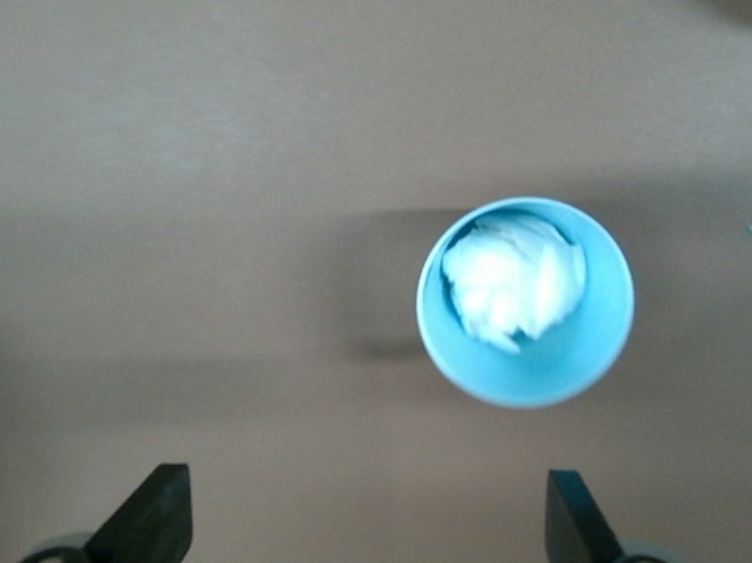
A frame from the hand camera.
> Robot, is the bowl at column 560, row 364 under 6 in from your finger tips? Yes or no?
yes
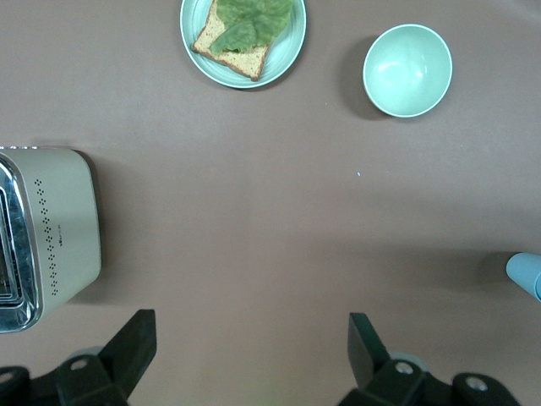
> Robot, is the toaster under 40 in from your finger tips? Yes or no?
yes
